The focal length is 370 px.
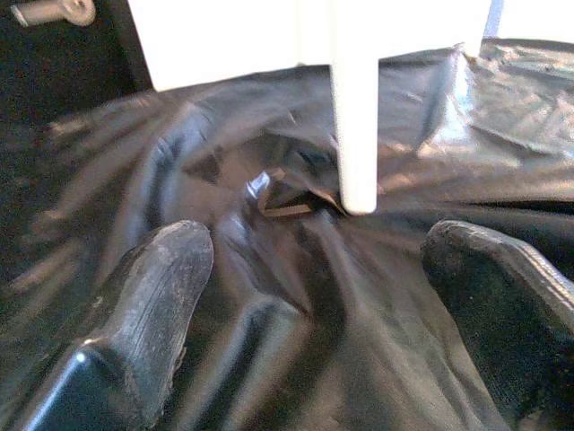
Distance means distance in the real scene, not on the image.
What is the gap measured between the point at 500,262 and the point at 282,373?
9.4 cm

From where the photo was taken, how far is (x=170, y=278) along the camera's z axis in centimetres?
7.3

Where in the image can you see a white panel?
[225, 35]

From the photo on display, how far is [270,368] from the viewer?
138 mm

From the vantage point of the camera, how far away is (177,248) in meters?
0.08

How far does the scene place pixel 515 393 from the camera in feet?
0.22

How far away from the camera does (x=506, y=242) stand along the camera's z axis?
0.07m

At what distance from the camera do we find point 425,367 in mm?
133

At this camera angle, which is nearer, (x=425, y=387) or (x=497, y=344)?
(x=497, y=344)

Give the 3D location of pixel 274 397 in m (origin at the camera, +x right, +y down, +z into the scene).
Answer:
(-0.006, 0.066, 0.130)

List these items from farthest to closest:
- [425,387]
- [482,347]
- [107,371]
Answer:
[425,387], [482,347], [107,371]

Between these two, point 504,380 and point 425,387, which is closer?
point 504,380

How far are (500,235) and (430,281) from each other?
0.03 meters

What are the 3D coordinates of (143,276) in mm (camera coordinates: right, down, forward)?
(-28, 12, 68)

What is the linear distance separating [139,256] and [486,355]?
0.247ft

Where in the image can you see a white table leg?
(356,109)

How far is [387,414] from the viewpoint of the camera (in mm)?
123

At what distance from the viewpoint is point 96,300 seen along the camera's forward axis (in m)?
0.06

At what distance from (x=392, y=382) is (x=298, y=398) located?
1.36 inches
